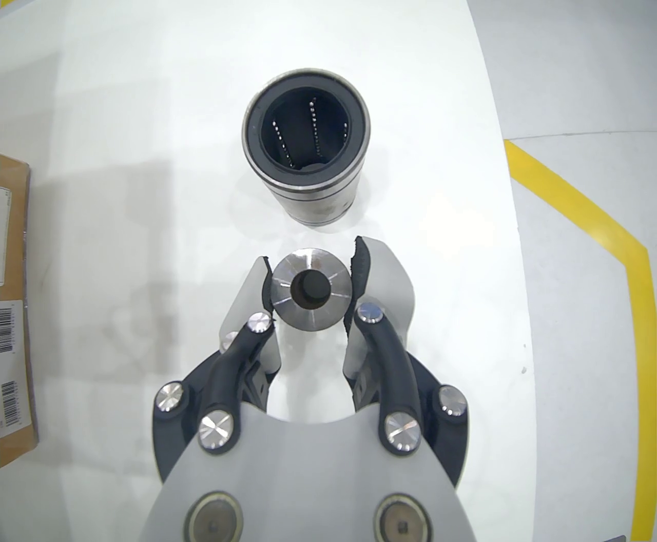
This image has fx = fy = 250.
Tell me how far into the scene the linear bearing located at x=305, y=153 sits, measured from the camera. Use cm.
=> approximately 14.1 centimeters
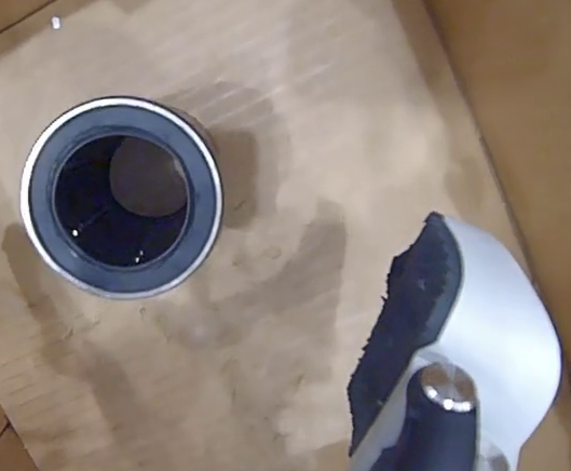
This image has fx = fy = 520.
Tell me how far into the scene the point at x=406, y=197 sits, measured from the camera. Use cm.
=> approximately 19.8 centimeters
